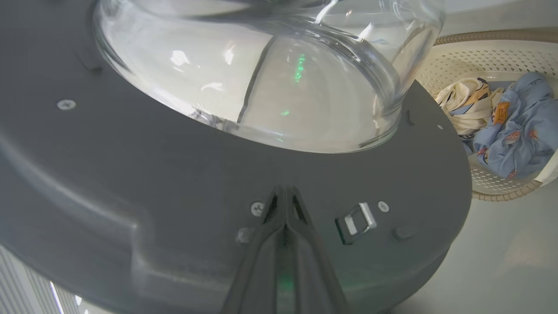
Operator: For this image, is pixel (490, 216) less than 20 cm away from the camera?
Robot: No.
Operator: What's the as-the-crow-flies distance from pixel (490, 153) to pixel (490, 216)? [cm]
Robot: 14.5 cm.
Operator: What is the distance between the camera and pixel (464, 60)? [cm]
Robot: 40.1 cm.
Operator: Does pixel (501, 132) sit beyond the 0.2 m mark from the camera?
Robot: Yes.
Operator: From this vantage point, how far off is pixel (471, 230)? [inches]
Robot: 16.8 in.
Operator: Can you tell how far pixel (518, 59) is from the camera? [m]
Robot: 0.331 m.
